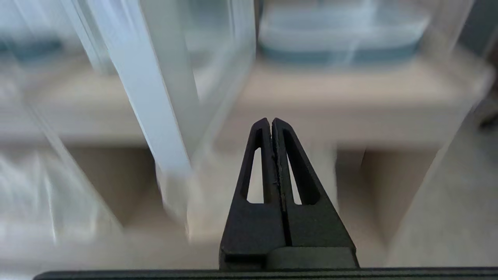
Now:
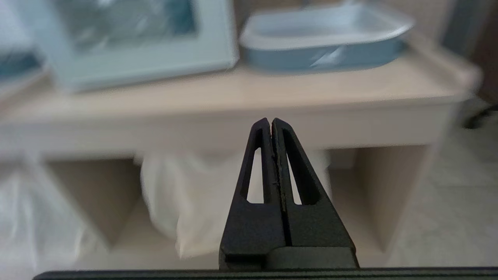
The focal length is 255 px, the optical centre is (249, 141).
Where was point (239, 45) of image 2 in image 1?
[257, 39]
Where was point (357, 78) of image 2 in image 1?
[371, 78]
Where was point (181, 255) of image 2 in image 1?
[190, 237]
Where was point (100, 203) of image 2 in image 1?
[115, 186]
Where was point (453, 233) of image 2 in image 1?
[457, 234]
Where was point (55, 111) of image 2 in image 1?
[79, 97]
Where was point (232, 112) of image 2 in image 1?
[247, 106]
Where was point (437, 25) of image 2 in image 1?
[457, 24]
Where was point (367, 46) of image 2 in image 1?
[383, 45]
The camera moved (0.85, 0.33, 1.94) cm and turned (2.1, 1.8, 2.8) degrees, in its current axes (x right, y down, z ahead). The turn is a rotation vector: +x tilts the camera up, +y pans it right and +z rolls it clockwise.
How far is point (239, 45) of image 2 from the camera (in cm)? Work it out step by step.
Match in image 1: (257, 39)
Lens distortion: small
With the camera's turn undone = (257, 39) rotated by (-2.1, -1.8, -2.8) degrees = (244, 50)
Parallax in x = 244 - 239 = 5 px, too small to triangulate
Depth ≈ 54.5 cm
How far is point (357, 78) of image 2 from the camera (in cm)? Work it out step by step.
Match in image 1: (371, 78)
Lens distortion: small
With the camera's turn undone = (371, 78) rotated by (-2.1, -1.8, -2.8) degrees = (357, 83)
Parallax in y = 83 - 78 = 5 px, too small to triangulate
Depth ≈ 45.9 cm
